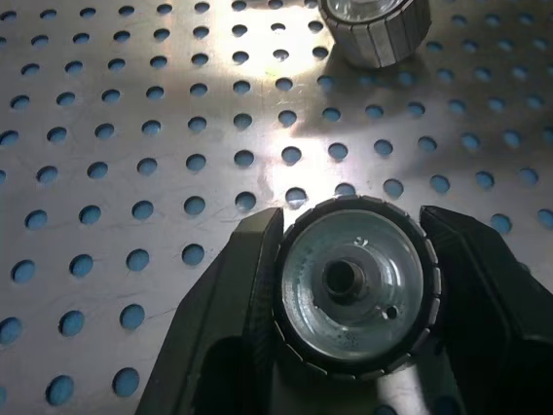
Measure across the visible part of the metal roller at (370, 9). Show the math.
Physical size ≈ 3.6 cm
Edge pixels: (323, 16), (428, 1)
Apparent size = √((428 - 323)² + (16 - 1)²) = 106 px
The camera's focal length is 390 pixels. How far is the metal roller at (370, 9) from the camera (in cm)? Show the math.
Depth = focal length · physical size / apparent size = 390 · 3.6 / 106 = 13.2 cm
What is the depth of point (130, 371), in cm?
9.5
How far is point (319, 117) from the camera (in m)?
0.133
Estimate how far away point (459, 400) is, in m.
0.090
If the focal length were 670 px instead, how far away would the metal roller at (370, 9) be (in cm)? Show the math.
Depth = focal length · physical size / apparent size = 670 · 3.6 / 106 = 22.8 cm
